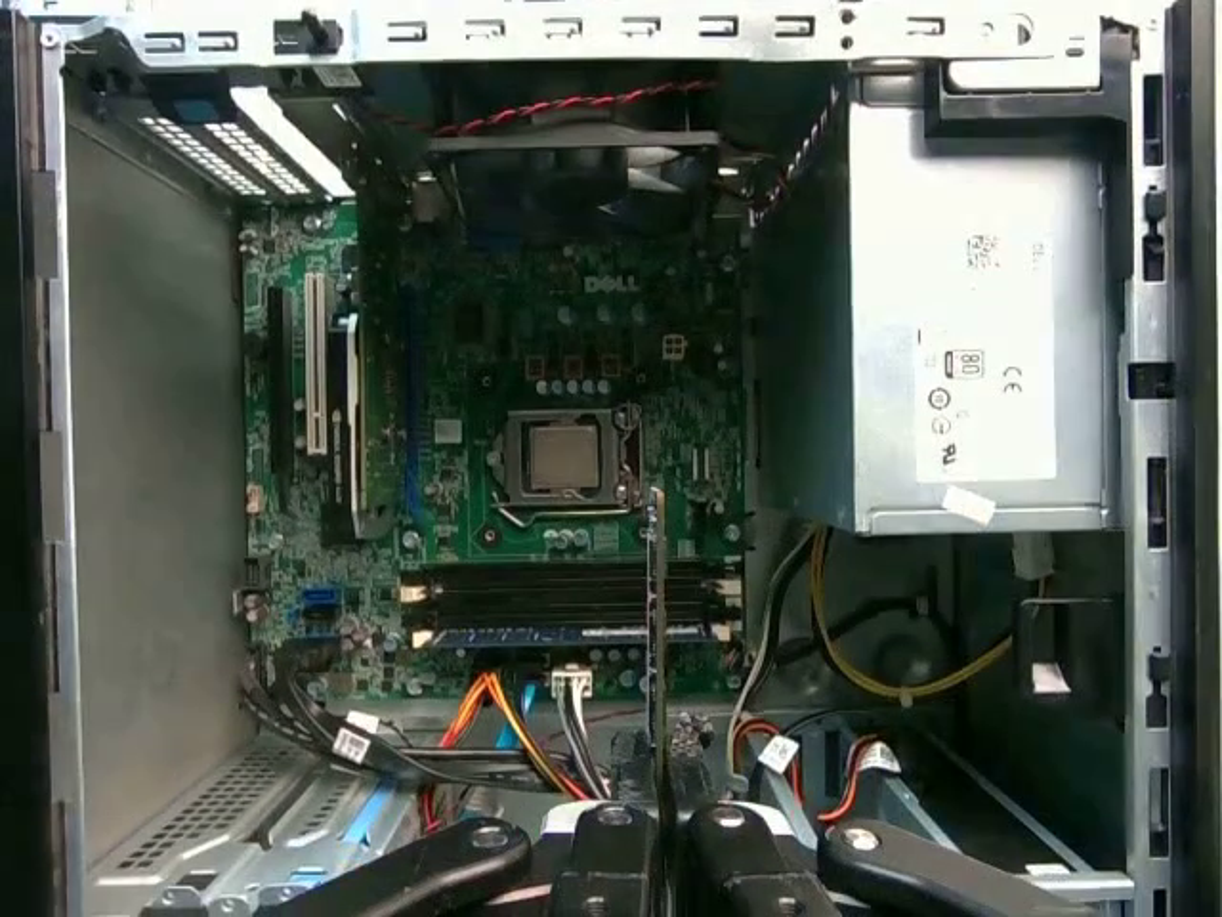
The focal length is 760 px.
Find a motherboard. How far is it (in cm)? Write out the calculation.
Location: (468, 411)
Opposite edges: (246, 449), (743, 454)
Apparent size = √((743 − 246)² + (454 − 449)²) = 497 px
Actual size ≈ 24.3 cm
Distance from the camera = focal length × actual size / apparent size = 760 × 24.3 / 497 = 37.2 cm
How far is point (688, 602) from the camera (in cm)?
35.9
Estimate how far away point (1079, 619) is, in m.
0.23
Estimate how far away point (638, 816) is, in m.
0.12
